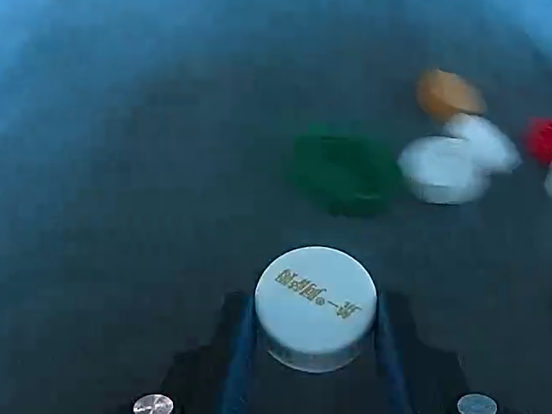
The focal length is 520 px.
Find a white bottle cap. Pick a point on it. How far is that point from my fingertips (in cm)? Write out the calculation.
Where the fingertips would meet: pixel (307, 316), depth ≈ 13.1 cm
White bottle cap: pixel (315, 299), depth ≈ 11.8 cm
Forward = object depth − fingertip depth = 11.8 − 13.1 = -1.3 cm
Right of the fingertips ≈ 0.2 cm
Down from the fingertips ≈ -0.7 cm
Straight-line distance = √(forward² + right² + down²) = √((-1.3)² + 0.2² + (-0.7)²) = 1.5 cm
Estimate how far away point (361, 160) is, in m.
0.205
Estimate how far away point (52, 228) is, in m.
0.170
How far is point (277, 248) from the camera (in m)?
0.180
